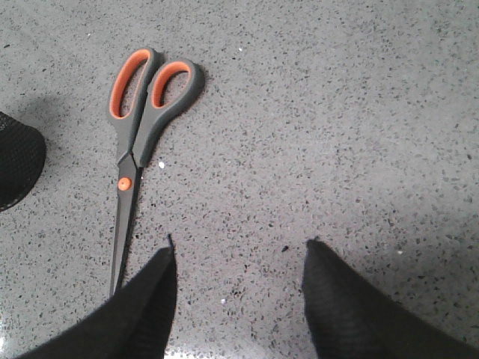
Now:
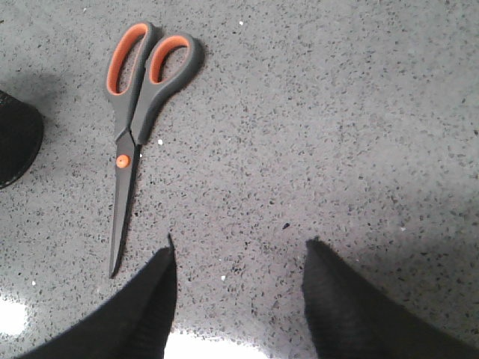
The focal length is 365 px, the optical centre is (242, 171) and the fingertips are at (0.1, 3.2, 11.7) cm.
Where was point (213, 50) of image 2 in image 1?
[213, 75]
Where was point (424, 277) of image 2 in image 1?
[422, 300]
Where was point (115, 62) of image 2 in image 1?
[118, 86]
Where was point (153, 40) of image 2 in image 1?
[155, 65]
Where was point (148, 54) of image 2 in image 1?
[150, 79]
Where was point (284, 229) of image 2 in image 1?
[283, 252]
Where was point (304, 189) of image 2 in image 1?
[302, 212]
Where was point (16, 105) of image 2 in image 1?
[20, 127]
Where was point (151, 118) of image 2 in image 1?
[153, 141]
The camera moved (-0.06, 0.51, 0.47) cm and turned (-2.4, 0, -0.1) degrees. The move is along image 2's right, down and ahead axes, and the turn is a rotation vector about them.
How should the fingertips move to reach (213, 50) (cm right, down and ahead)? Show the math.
In image 1: (213, 75)
Lens distortion: small
Corrected for the turn = (213, 75) rotated by (2.4, 0, 0.1) degrees = (213, 58)
Disparity in y = 58 − 50 = 8 px, too small to triangulate
Estimated depth ≈ 28.5 cm
Right of the camera = (x − centre x) × depth ÷ focal length = (213 − 242) × 28.5 ÷ 365 = -2.3 cm
Down from the camera = (y − centre y) × depth ÷ focal length = (50 − 171) × 28.5 ÷ 365 = -9.4 cm
Offset = (right, down, depth) − fingertips = (-2.3, -9.4, 28.5) − (0.1, 3.2, 11.7) = (-2.4, -12.6, 16.8) cm
Would the fingertips close on that exact spot? no
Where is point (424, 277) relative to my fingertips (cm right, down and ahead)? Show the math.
In image 1: (422, 300)
Lens distortion: small
Corrected for the turn = (422, 300) rotated by (2.4, 0, 0.1) degrees = (419, 283)
Disparity in y = 283 − 277 = 6 px, too small to triangulate
Estimated depth ≈ 19.3 cm
Right of the camera ≈ 9.5 cm
Down from the camera ≈ 5.5 cm
Offset = (right, down, depth) − fingertips = (9.5, 5.5, 19.3) − (0.1, 3.2, 11.7) = (9.4, 2.3, 7.6) cm
Would the fingertips close on that exact spot? no
